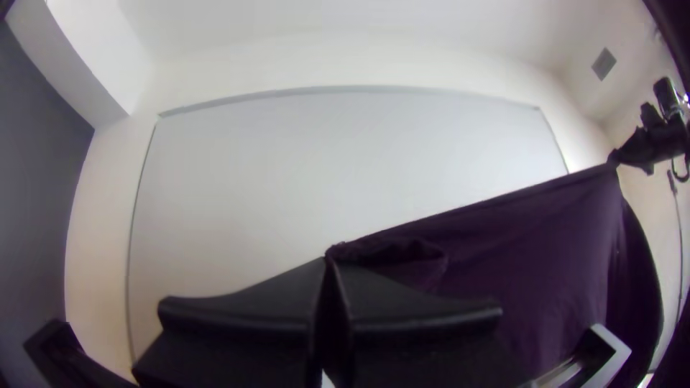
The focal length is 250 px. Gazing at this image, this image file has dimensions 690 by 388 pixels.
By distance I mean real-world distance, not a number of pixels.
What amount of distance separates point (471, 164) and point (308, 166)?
56.1 cm

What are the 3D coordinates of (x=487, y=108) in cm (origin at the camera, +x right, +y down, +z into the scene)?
(67.9, -38.2, 84.4)

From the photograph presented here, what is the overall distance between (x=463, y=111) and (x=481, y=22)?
25.38 inches

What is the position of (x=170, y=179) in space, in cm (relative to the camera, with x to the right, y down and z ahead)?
(-59.1, -7.1, 79.9)

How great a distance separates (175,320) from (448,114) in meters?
1.000

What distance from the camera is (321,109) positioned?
0.862 m

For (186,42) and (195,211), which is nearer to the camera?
(195,211)

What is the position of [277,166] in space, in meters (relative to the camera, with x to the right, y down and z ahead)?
(-0.164, -0.105, 0.787)

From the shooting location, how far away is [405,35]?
1.032 metres

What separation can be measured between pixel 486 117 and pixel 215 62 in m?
1.273

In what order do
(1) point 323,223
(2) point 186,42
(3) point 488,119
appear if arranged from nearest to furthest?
(1) point 323,223 < (3) point 488,119 < (2) point 186,42

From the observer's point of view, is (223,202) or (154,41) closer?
(223,202)

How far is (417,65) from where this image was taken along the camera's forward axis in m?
0.936

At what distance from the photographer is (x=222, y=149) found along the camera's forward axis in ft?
2.715

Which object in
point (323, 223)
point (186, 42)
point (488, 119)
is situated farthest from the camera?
point (186, 42)

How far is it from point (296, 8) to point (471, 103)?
876 millimetres

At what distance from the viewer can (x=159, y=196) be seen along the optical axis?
30.62 inches

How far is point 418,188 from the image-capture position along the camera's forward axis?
733mm

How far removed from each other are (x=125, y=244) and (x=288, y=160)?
73.2cm

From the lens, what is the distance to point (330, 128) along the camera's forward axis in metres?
0.827

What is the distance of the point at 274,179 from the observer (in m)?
0.770

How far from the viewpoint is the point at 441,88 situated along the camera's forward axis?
2.892 feet

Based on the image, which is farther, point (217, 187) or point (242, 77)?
point (242, 77)
